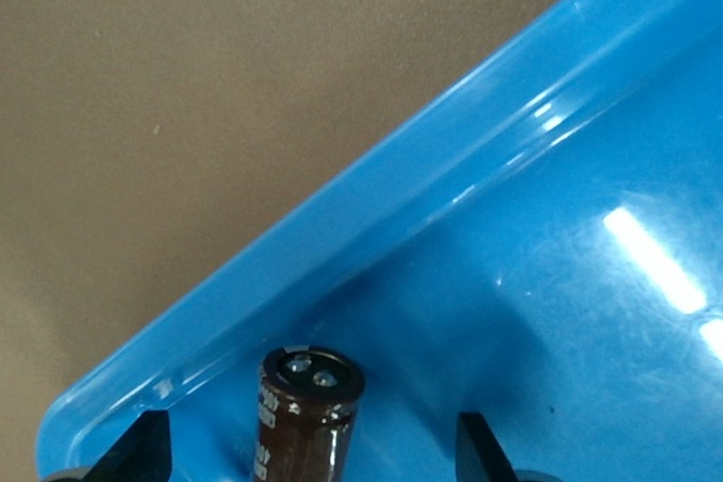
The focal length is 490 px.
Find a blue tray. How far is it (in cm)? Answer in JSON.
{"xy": [442, 188], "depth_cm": 10.8}
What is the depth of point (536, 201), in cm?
12.4
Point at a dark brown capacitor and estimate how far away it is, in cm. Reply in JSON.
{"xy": [301, 463], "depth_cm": 13.0}
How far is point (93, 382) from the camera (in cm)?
13.5
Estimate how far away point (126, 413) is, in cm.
14.2
